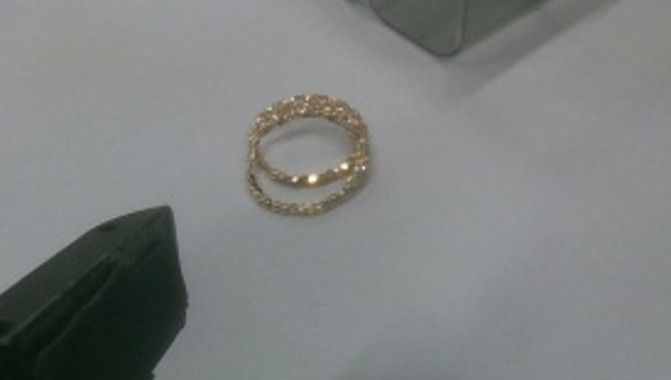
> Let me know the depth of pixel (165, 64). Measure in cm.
Approx. 23 cm.
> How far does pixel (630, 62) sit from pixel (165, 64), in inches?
Approx. 8 in.
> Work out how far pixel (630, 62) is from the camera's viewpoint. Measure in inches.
Approx. 8 in.
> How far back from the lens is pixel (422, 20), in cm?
Approx. 22 cm.
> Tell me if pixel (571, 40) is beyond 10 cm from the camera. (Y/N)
Y.
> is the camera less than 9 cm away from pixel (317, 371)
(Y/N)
N.
